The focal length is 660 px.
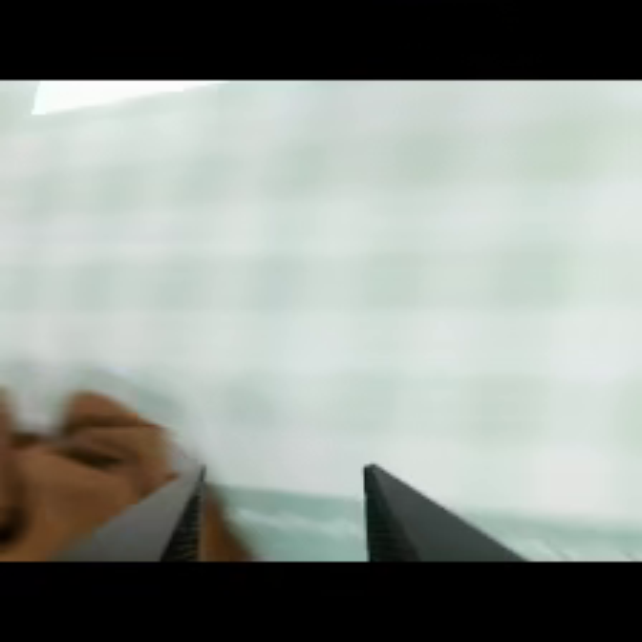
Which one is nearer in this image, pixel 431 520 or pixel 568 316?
pixel 431 520

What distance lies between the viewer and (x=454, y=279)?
0.379 m

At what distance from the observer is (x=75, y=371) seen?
0.502 m

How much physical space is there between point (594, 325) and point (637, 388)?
0.038m

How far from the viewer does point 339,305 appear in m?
0.410

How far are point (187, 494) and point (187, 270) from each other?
1.033 feet

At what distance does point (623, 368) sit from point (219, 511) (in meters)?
0.252

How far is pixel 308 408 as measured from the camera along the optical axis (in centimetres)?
41.1

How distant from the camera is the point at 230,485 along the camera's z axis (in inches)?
16.88

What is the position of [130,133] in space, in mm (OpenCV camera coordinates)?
(-116, -174, 512)

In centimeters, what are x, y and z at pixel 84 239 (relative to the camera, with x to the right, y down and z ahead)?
(-15.2, -9.2, 51.5)

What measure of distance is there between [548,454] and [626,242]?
117 millimetres

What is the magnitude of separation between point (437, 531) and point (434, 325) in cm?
24.9

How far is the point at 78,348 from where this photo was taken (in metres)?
0.503

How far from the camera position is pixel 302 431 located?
1.348 feet

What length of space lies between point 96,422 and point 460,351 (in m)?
0.255

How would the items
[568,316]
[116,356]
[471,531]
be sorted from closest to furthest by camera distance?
[471,531]
[568,316]
[116,356]

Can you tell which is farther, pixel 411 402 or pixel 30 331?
pixel 30 331

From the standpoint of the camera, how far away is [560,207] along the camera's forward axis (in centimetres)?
35.8

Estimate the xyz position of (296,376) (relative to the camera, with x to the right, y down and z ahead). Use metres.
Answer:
(0.011, 0.013, 0.418)

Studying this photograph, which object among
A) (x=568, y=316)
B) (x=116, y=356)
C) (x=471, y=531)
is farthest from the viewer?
(x=116, y=356)

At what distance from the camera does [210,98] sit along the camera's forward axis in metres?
0.483
